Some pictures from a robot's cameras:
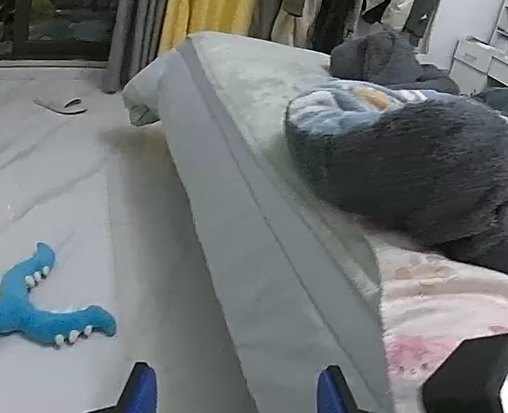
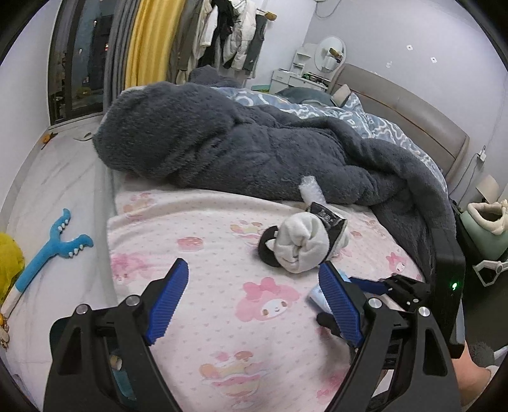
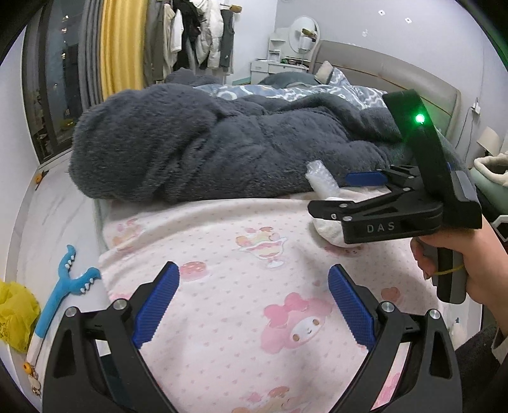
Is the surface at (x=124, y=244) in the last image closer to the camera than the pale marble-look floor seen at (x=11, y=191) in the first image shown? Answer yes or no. Yes
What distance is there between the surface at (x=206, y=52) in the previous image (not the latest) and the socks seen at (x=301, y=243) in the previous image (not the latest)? Approx. 182.1 cm
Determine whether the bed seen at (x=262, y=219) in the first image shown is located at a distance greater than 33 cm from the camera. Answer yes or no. Yes
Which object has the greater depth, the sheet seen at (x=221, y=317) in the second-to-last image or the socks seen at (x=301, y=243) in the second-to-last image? The socks
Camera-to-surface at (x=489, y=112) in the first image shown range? Approx. 40.2 cm
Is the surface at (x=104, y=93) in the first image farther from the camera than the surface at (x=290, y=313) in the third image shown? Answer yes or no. Yes
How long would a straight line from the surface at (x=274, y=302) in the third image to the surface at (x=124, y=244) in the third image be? Approx. 16.9 cm
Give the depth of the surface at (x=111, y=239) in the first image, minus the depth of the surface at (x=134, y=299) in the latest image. 94.4 cm
